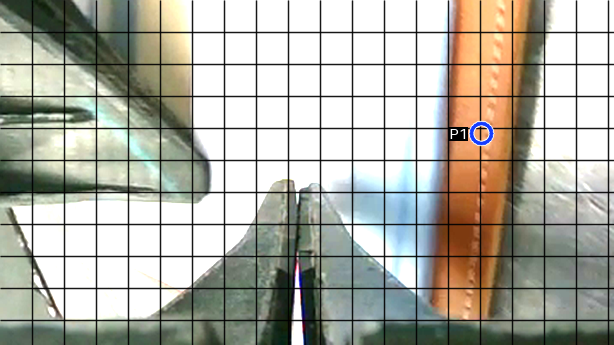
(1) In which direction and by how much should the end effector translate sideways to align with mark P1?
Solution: 0.035 metres to the right.
